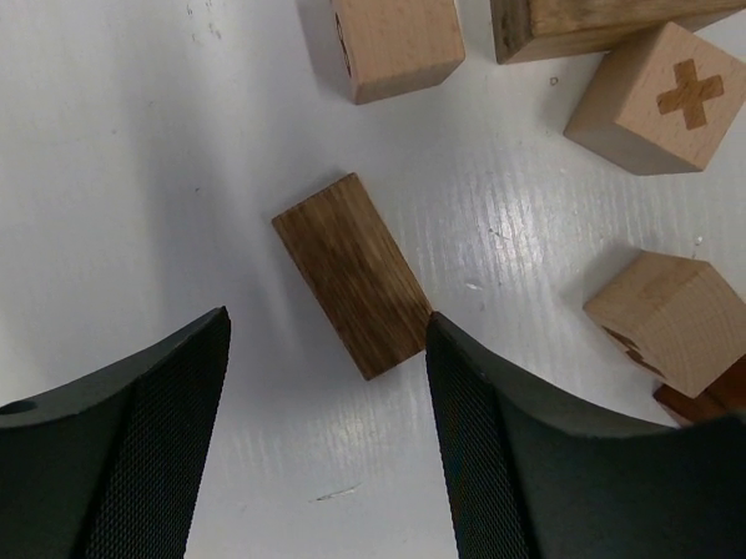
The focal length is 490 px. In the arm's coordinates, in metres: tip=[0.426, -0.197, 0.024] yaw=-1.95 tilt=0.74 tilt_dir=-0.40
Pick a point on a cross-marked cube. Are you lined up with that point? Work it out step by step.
Cross-marked cube: pixel (659, 109)
Where the gripper would land if lowered straight down: (325, 318)
Gap right in the picture ≈ 0.090 m
Gap up in the picture ≈ 0.063 m
Picture right, in the arm's axes = (cos(yaw), sin(yaw)) = (cos(-1.95), sin(-1.95)) = (-0.370, -0.929)
Picture up, in the arm's axes = (-sin(yaw), cos(yaw)) = (0.929, -0.370)
Move = gap right × picture right + gap up × picture up = 0.090 × (-0.370, -0.929) + 0.063 × (0.929, -0.370) = (0.025, -0.107) m
New position = tip + move = (0.426, -0.197) + (0.025, -0.107) = (0.451, -0.304) m
Distance to move = √(0.025² + (-0.107)²) = 0.110 m
Lined up (within 0.02 m)? 0.110 ≥ 0.02, so no
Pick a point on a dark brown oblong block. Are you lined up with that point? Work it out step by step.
Dark brown oblong block: pixel (342, 247)
Where the gripper would land if lowered straight down: (325, 318)
Gap right in the picture ≈ 0.005 m
Gap up in the picture ≈ 0.022 m
Picture right, in the arm's axes = (cos(yaw), sin(yaw)) = (cos(-1.95), sin(-1.95)) = (-0.370, -0.929)
Picture up, in the arm's axes = (-sin(yaw), cos(yaw)) = (0.929, -0.370)
Move = gap right × picture right + gap up × picture up = 0.005 × (-0.370, -0.929) + 0.022 × (0.929, -0.370) = (0.019, -0.013) m
New position = tip + move = (0.426, -0.197) + (0.019, -0.013) = (0.445, -0.210) m
Distance to move = √(0.019² + (-0.013)²) = 0.023 m
Lined up (within 0.02 m)? 0.023 ≥ 0.02, so no
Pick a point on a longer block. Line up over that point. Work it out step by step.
Longer block: pixel (555, 9)
Where the gripper would land if lowered straight down: (325, 318)
Gap right in the picture ≈ 0.060 m
Gap up in the picture ≈ 0.087 m
Picture right, in the arm's axes = (cos(yaw), sin(yaw)) = (cos(-1.95), sin(-1.95)) = (-0.370, -0.929)
Picture up, in the arm's axes = (-sin(yaw), cos(yaw)) = (0.929, -0.370)
Move = gap right × picture right + gap up × picture up = 0.060 × (-0.370, -0.929) + 0.087 × (0.929, -0.370) = (0.059, -0.088) m
New position = tip + move = (0.426, -0.197) + (0.059, -0.088) = (0.485, -0.285) m
Distance to move = √(0.059² + (-0.088)²) = 0.106 m
Already lined up (within 0.02 m)? 0.106 ≥ 0.02, so no
